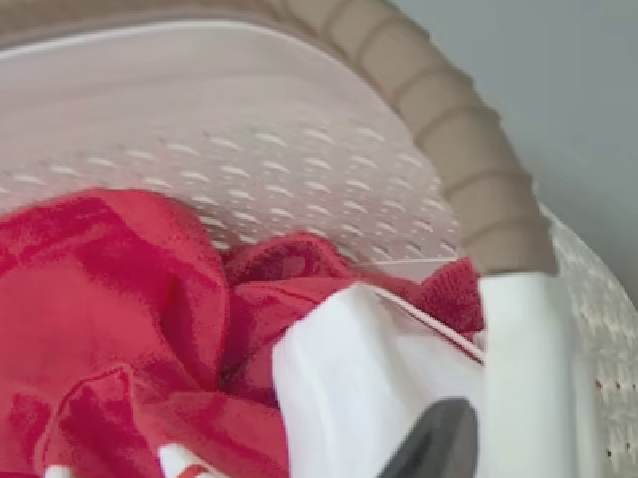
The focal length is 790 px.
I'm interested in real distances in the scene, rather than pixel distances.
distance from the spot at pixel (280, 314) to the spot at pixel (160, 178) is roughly 0.041m
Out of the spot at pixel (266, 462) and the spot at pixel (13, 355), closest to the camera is the spot at pixel (266, 462).
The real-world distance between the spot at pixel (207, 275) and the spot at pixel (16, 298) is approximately 0.045m.
